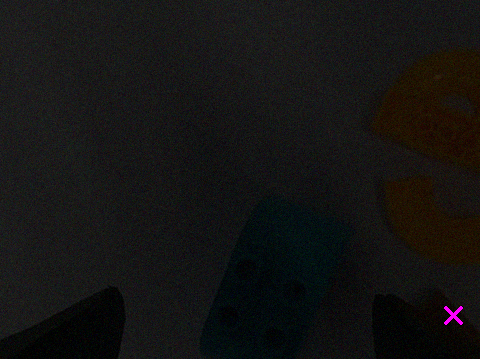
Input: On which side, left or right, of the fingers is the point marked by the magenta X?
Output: From what I can see, right.
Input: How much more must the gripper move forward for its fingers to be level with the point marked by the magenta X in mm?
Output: The point marked by the magenta X is 12 mm ahead.
